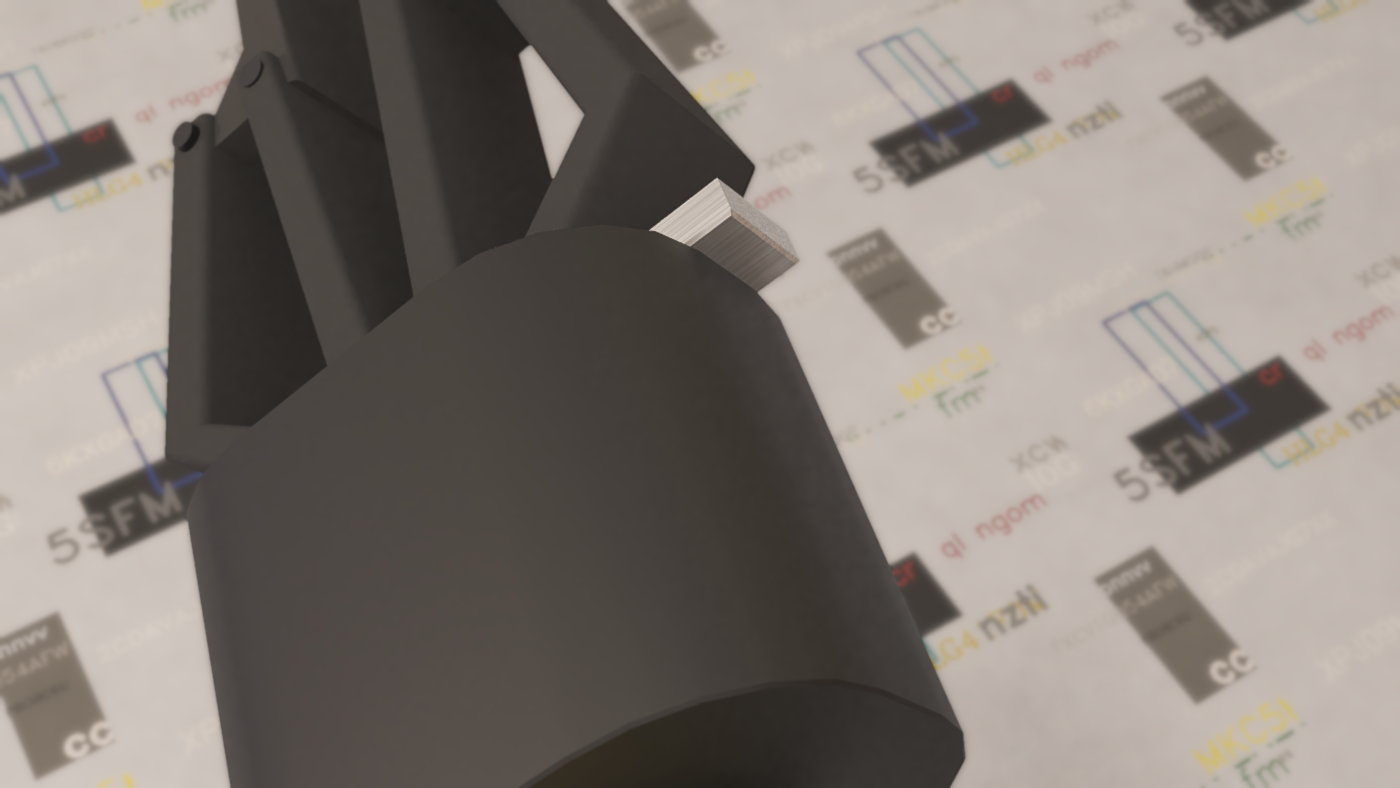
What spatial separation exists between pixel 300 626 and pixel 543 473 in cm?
3.4

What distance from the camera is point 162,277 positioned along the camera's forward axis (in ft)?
4.373

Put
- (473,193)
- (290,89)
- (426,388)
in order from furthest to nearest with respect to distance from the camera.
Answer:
(290,89), (473,193), (426,388)

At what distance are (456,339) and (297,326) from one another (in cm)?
7.8

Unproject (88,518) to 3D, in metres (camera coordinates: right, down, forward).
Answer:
(-0.427, 0.087, 1.210)

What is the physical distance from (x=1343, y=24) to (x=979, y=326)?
0.484 meters

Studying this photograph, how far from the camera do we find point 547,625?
165 mm

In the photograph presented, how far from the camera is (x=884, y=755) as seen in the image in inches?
7.06

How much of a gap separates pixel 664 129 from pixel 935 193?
120.5 cm

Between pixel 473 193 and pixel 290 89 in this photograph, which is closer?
pixel 473 193

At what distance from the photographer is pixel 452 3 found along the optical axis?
0.250 meters

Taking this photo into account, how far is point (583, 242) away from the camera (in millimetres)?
191

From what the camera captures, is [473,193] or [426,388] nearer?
[426,388]

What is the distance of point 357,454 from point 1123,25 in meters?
1.419

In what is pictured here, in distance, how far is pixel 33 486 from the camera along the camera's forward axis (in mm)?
1224

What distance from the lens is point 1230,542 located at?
1.214m

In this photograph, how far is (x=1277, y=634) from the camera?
1.174 m

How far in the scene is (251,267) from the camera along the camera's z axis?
0.833 ft

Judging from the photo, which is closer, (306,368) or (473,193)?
(473,193)

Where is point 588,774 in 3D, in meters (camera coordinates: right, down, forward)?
(-0.010, 0.035, 0.161)

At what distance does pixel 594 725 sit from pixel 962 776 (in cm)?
99.4

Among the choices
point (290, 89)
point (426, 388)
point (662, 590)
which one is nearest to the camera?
point (662, 590)

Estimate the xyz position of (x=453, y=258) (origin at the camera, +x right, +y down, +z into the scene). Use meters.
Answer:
(-0.030, -0.017, 0.214)
